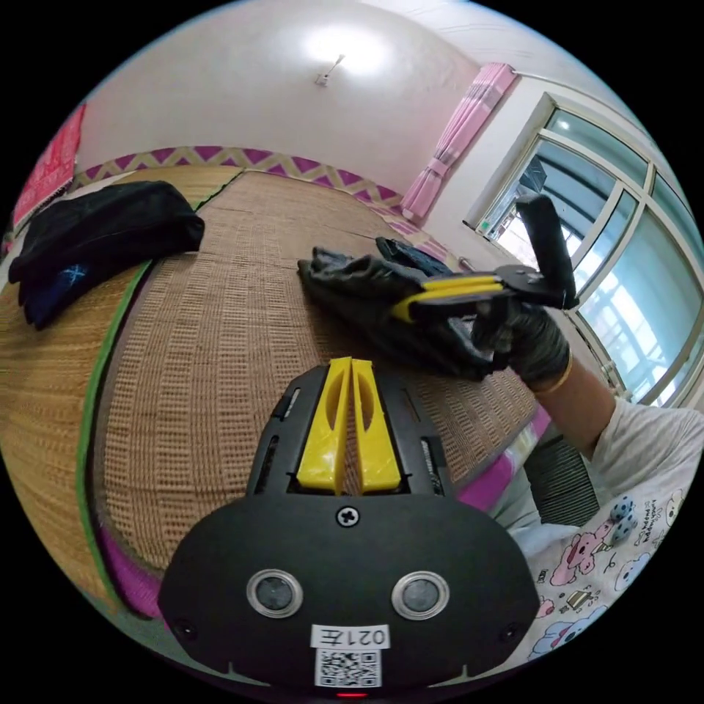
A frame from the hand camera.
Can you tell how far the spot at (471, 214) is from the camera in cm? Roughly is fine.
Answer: Approx. 130 centimeters
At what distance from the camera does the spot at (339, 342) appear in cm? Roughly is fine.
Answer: Approx. 31 centimeters
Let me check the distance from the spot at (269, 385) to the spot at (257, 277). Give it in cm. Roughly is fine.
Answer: Approx. 22 centimeters
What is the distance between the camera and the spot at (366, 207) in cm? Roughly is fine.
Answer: Approx. 124 centimeters
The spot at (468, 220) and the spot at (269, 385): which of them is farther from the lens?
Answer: The spot at (468, 220)
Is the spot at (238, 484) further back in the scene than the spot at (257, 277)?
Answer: Nope
